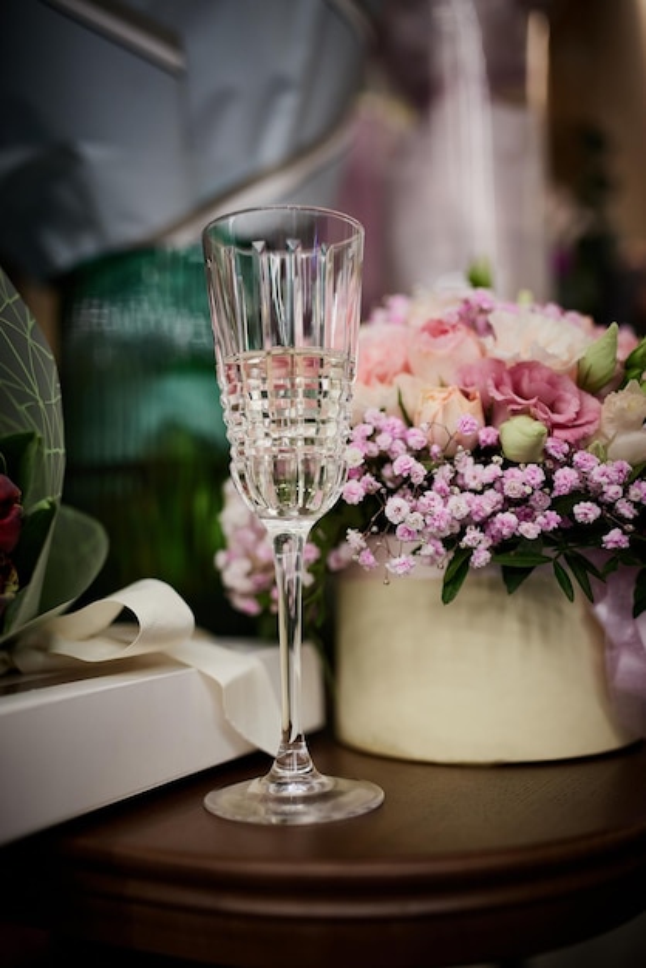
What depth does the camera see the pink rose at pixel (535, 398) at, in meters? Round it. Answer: about 0.58 m
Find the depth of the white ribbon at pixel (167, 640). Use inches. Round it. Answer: about 23 in
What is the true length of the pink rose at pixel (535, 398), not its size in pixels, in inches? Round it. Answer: about 2 in
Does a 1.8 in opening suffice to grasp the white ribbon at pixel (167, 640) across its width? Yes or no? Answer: yes
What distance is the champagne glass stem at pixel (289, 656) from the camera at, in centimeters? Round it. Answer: about 55 cm
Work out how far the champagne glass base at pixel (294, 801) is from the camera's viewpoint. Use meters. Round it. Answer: about 0.53 m
